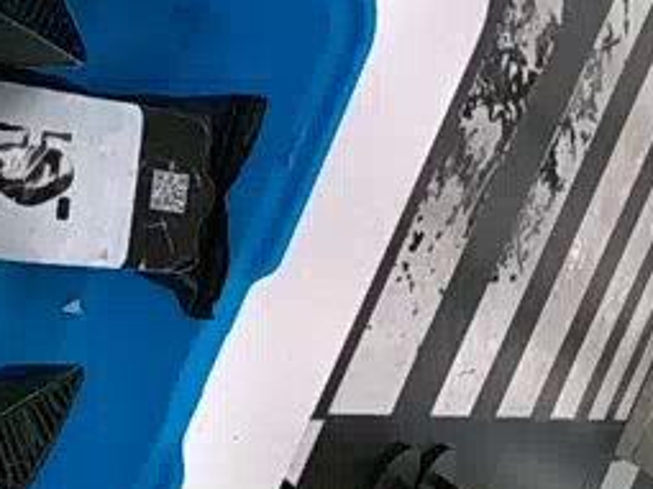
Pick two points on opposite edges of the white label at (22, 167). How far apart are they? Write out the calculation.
Physical size ≈ 5.1 cm
Endpoints: (11, 259), (33, 89)
Size in the image = sqrt((33 - 11)^2 + (259 - 89)^2) = 171 px
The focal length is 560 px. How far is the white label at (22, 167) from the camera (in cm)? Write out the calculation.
Distance = focal length * physical size / size in the image = 560 * 5.1 / 171 = 16.7 cm
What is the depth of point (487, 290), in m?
2.33
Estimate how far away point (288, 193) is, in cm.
21.3
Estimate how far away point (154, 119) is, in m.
0.19
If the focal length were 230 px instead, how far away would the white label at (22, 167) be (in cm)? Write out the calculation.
Distance = focal length * physical size / size in the image = 230 * 5.1 / 171 = 6.9 cm
